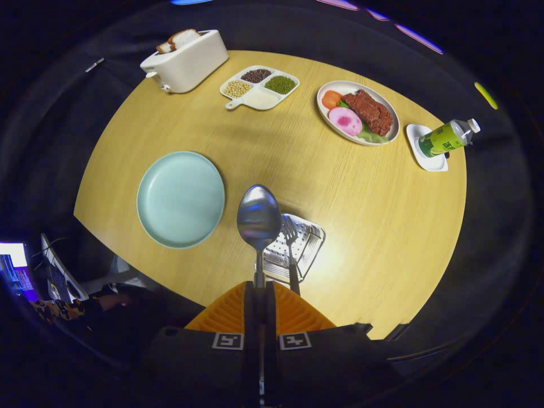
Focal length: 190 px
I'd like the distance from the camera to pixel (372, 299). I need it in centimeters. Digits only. 31.1
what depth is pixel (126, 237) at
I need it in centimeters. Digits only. 34.5
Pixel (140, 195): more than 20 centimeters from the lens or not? yep
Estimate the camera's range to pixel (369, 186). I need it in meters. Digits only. 0.335
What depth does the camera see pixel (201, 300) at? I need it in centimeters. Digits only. 32.3
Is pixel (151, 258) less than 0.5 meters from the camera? yep
